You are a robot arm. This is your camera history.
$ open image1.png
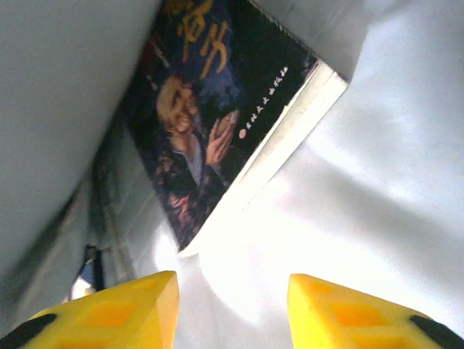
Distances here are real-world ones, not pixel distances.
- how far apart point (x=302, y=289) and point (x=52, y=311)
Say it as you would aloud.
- Six centimetres
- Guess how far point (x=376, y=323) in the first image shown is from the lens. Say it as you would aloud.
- Seven centimetres
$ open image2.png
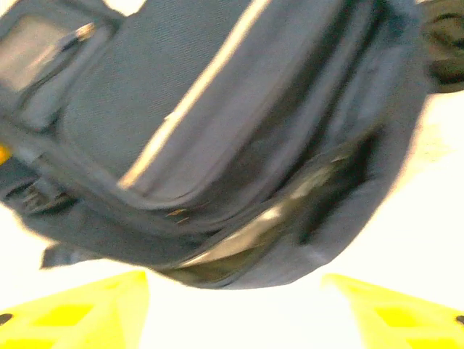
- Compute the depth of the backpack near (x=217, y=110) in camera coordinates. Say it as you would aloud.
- Nineteen centimetres
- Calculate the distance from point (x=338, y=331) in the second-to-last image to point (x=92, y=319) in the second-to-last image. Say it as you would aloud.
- Six centimetres
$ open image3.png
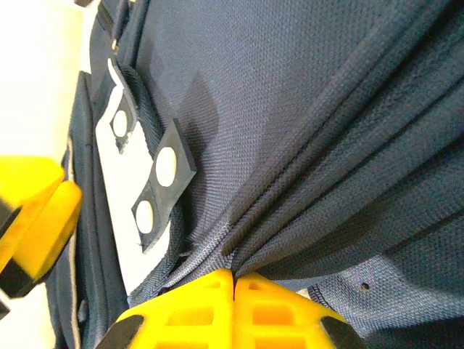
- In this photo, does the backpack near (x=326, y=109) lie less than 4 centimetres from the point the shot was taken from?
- No
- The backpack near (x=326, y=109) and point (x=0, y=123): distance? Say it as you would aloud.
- Sixty-three centimetres
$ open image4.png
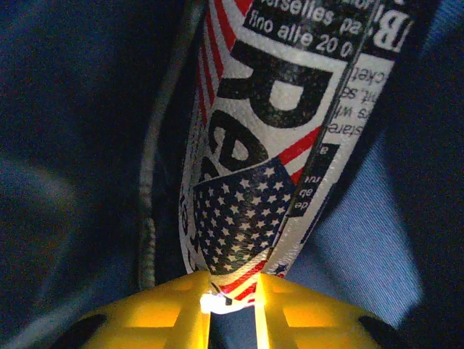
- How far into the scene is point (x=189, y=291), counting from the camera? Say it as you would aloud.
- Eight centimetres
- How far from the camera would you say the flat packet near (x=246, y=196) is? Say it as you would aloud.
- Eight centimetres
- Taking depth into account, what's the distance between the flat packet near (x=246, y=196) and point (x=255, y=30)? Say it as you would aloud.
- Four centimetres
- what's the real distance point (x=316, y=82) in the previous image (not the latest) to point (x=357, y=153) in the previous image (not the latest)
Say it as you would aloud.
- Two centimetres
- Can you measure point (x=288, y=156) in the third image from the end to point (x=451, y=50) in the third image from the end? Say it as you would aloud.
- Seventeen centimetres
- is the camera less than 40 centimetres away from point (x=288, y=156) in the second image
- Yes
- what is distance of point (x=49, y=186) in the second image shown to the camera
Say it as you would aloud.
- Twenty-three centimetres
